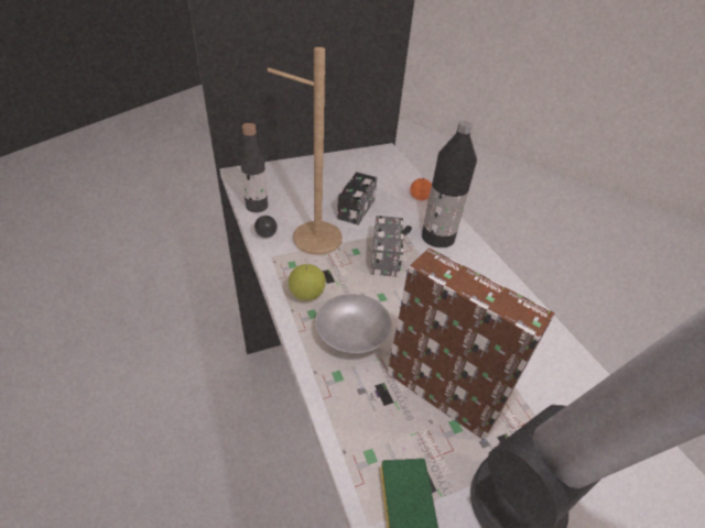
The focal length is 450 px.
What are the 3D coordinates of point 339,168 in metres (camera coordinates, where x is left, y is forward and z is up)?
(0.039, 1.390, 0.292)

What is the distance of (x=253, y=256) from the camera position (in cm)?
107.4

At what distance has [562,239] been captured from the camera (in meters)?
2.71

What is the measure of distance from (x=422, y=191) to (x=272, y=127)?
47.9 cm

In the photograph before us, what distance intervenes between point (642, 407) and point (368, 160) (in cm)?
115.2

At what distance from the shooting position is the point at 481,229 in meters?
2.74

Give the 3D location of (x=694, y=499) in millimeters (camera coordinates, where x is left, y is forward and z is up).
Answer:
(-541, 717, -374)

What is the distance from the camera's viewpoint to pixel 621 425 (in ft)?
1.41

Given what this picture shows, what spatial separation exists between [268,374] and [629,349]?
5.464ft

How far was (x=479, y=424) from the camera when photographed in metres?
0.75

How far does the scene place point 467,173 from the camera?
3.271ft

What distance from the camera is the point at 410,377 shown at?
31.97 inches

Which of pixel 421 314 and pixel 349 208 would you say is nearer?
pixel 421 314

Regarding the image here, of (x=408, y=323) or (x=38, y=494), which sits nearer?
(x=408, y=323)

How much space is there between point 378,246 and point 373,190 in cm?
27.9

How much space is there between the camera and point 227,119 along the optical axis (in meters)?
1.26

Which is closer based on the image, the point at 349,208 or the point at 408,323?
the point at 408,323

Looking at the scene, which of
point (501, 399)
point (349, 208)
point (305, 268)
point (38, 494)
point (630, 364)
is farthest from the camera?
point (38, 494)

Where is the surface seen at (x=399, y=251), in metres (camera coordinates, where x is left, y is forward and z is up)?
(-0.103, 0.998, 0.028)

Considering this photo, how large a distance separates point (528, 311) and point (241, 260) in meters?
1.18

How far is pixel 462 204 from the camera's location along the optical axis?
105.8 cm

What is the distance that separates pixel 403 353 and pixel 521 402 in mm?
244

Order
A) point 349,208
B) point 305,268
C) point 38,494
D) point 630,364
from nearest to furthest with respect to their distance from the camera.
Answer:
point 630,364 < point 305,268 < point 349,208 < point 38,494
